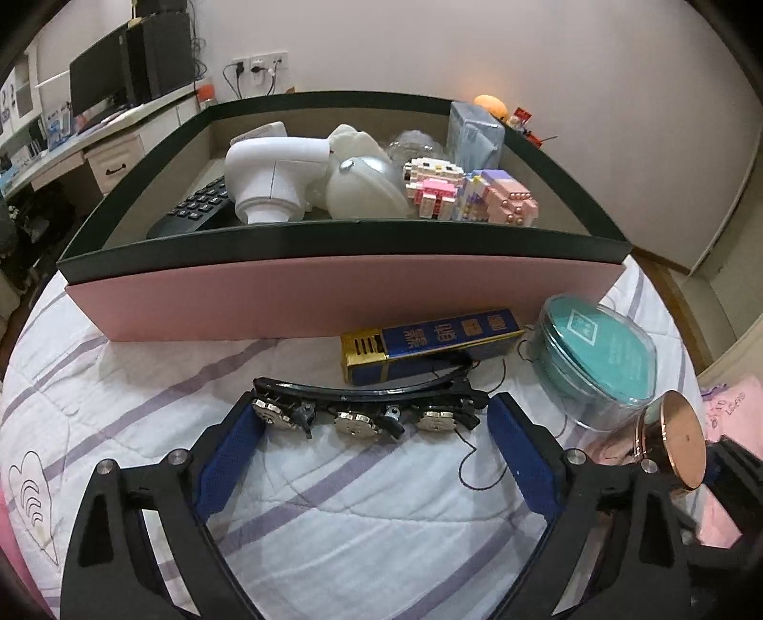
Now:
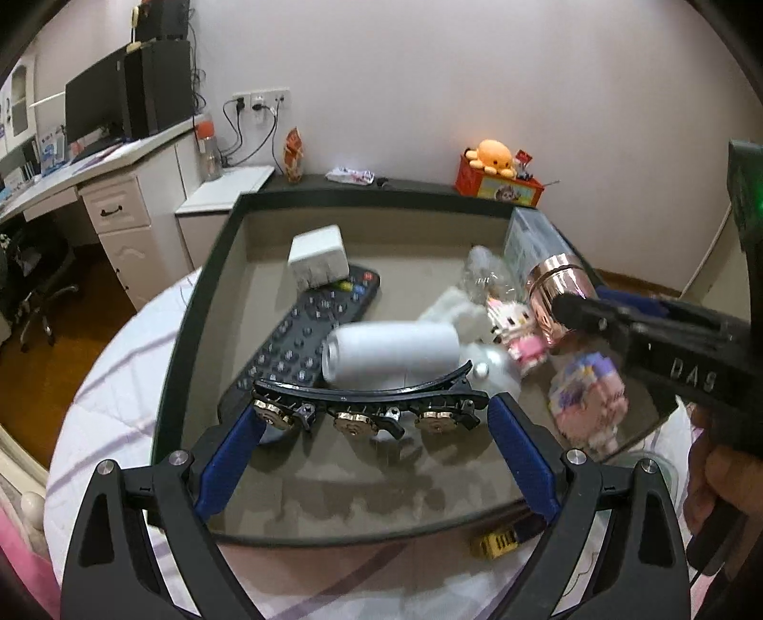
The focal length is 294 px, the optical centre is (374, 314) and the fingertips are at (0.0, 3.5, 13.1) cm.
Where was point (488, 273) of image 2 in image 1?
[416, 146]
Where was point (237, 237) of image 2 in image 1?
[199, 137]
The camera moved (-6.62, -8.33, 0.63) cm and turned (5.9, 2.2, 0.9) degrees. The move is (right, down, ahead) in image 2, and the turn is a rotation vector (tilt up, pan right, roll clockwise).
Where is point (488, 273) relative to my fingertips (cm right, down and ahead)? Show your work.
In image 1: (416, 146)
Lens distortion: too large to triangulate
Estimated depth ≈ 21.5 cm
Right of the camera ≈ 8.8 cm
Down from the camera ≈ -3.2 cm
Offset = (right, down, depth) − fingertips = (8.8, -3.2, 21.5) − (0.0, 3.5, 13.1) = (8.8, -6.7, 8.4) cm
Between the fingers? no
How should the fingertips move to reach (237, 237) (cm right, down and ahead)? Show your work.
In image 1: (199, 137)
Lens distortion: too large to triangulate
Estimated depth ≈ 20.2 cm
Right of the camera ≈ -10.4 cm
Down from the camera ≈ -5.8 cm
Offset = (right, down, depth) − fingertips = (-10.4, -5.8, 20.2) − (0.0, 3.5, 13.1) = (-10.4, -9.3, 7.1) cm
Between the fingers? no
